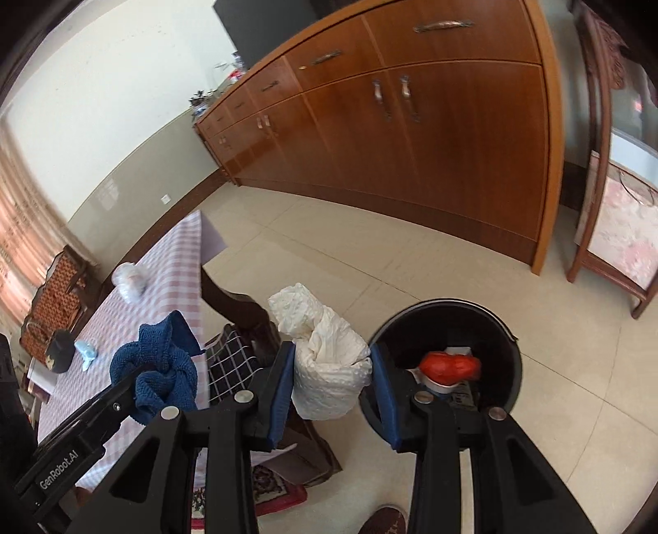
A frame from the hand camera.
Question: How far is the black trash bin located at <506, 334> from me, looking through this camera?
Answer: 29.6 centimeters

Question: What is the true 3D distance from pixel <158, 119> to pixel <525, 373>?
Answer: 316.7 centimeters

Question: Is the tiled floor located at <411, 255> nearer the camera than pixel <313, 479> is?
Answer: No

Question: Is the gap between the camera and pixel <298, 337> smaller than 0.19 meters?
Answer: Yes

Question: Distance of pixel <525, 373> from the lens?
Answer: 42.5 centimeters

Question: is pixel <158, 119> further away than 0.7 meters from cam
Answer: Yes

